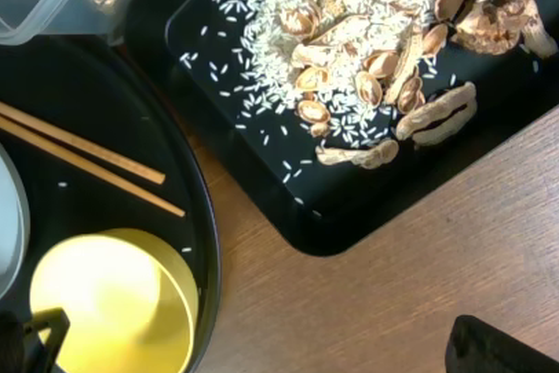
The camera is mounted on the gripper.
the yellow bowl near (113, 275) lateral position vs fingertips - 4 in left.
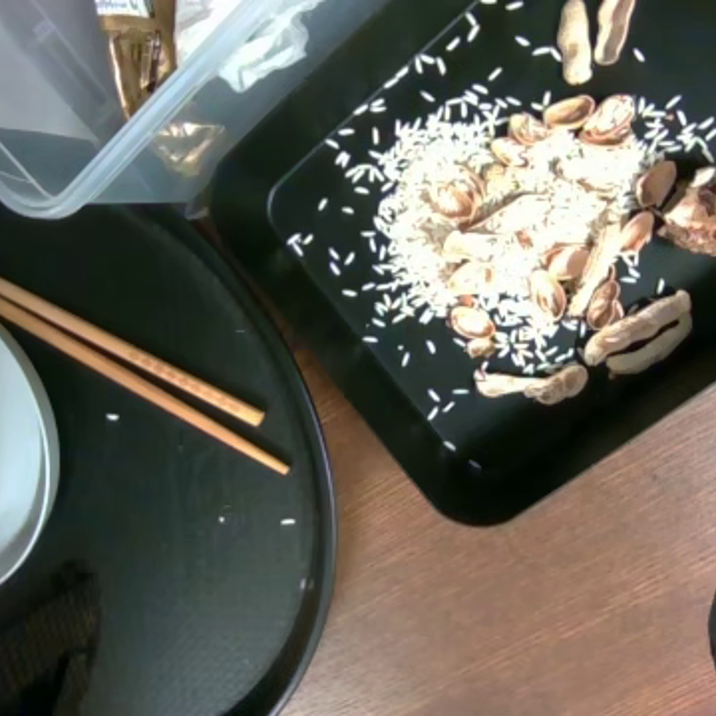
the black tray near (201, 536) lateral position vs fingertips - 4 in left.
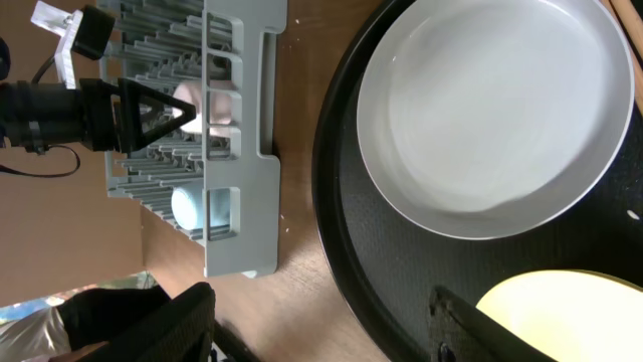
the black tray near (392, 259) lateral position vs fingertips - 3 in right.
